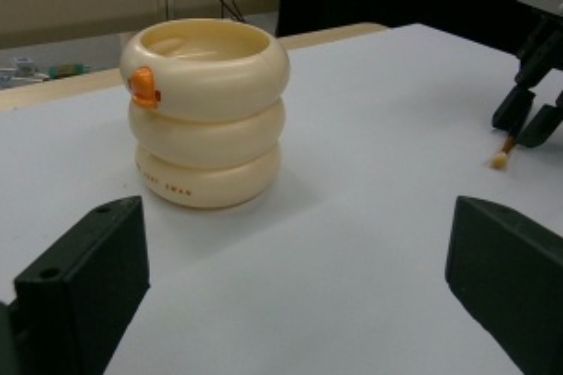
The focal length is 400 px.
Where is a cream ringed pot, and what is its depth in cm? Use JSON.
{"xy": [207, 115], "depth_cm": 22.1}
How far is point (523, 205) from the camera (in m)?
0.296
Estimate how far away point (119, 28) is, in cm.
157.6
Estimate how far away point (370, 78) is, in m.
0.467
